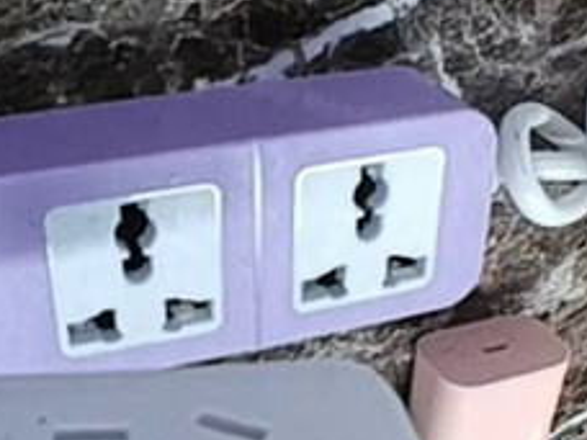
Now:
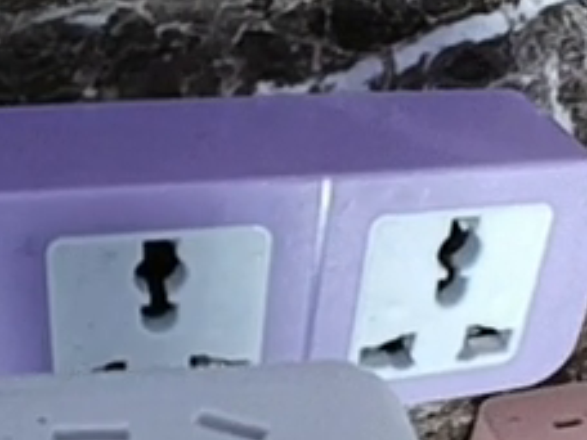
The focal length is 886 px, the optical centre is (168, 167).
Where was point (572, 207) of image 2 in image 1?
[459, 148]
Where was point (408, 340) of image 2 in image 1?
[339, 273]
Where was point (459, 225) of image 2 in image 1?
[367, 171]
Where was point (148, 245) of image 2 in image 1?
[123, 208]
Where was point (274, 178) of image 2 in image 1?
[216, 146]
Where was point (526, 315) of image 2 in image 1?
[435, 244]
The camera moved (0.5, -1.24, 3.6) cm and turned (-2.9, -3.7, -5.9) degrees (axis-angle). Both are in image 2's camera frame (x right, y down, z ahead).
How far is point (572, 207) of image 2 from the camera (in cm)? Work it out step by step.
Match in image 1: (459, 148)
Lens distortion: too large to triangulate
Depth ~ 13.8 cm
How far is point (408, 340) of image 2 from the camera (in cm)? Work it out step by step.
Match in image 1: (339, 273)
Lens distortion: too large to triangulate
Depth ~ 14.8 cm
